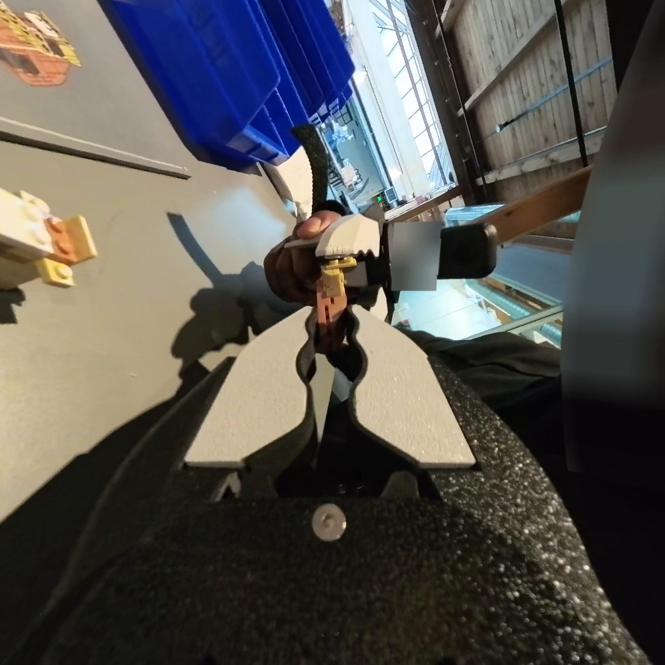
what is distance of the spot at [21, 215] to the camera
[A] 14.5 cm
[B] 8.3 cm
[B]
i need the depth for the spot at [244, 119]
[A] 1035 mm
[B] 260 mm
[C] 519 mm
[B]
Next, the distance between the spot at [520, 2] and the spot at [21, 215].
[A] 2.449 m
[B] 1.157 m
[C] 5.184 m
[C]
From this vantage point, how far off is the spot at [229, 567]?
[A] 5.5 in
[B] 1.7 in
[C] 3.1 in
[B]
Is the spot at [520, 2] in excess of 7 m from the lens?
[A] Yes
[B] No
[B]
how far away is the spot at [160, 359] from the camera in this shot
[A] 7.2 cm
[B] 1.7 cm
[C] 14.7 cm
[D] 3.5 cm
[C]
